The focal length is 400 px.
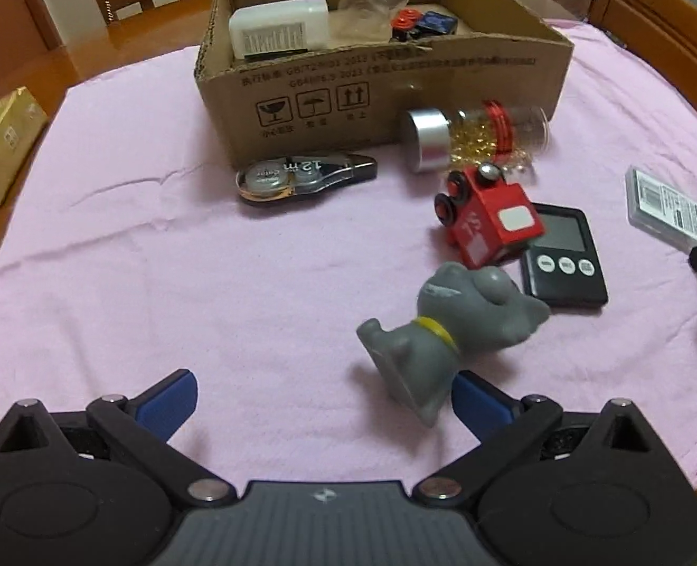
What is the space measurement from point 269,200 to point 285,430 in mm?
128

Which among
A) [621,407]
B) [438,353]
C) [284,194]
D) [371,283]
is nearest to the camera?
[621,407]

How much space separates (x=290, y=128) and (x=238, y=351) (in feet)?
0.445

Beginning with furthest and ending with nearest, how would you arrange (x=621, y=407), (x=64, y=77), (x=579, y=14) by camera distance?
(x=579, y=14) → (x=64, y=77) → (x=621, y=407)

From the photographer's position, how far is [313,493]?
2.33 inches

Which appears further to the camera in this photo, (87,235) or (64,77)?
(64,77)

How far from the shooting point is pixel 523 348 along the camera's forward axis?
0.595ft

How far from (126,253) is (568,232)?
27.0 centimetres

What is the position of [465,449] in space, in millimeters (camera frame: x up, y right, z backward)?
(-74, 53, -159)

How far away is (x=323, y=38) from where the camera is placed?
0.906 ft

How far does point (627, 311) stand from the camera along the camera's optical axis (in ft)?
0.615

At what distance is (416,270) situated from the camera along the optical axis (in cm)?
20.6

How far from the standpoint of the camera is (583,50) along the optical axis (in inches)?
13.31

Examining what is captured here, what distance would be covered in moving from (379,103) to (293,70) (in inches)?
2.31

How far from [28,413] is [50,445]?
0.019 meters

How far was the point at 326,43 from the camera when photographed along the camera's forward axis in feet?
0.922

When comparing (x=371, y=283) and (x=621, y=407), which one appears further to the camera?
(x=371, y=283)

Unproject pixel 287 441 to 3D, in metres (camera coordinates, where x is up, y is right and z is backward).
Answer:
(-0.070, -0.026, -0.163)

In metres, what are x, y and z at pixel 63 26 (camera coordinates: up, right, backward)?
(1.370, -1.484, -1.325)

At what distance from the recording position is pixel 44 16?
117.0cm

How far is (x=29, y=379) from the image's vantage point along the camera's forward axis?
173 millimetres

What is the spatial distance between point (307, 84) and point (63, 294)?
0.199 m

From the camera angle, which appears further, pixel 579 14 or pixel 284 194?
pixel 579 14
